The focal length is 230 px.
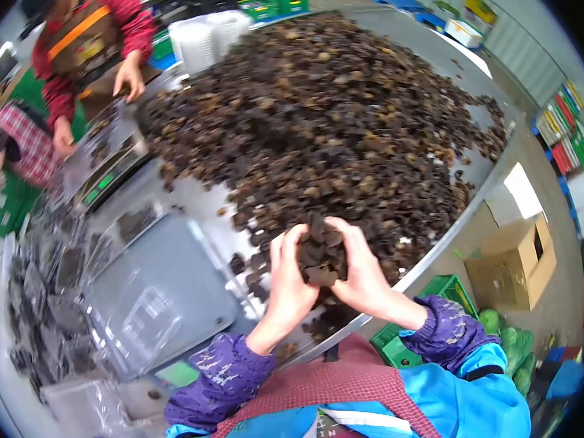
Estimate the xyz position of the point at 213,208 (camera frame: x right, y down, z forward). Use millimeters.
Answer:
(-193, -26, 533)

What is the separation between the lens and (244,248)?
1.609 feet

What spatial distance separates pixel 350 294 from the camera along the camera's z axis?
27.3 centimetres

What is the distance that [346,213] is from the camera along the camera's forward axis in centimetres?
45.2

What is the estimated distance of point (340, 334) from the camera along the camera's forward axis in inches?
16.24

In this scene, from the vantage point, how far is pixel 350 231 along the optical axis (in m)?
0.281

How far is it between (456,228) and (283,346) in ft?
1.647

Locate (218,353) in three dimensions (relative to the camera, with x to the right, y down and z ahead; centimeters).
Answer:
(-9.1, 17.2, 24.0)

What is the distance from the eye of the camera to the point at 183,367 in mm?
342

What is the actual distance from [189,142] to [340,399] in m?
0.637

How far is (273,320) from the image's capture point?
0.261 metres

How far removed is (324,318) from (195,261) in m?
0.292

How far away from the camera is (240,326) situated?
0.369 meters

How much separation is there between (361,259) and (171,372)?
1.422 ft

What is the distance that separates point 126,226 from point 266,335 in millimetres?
482

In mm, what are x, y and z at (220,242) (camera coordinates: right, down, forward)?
(-166, 54, 502)

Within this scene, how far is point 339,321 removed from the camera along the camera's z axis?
44.3 cm

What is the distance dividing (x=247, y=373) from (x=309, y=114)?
0.497 metres
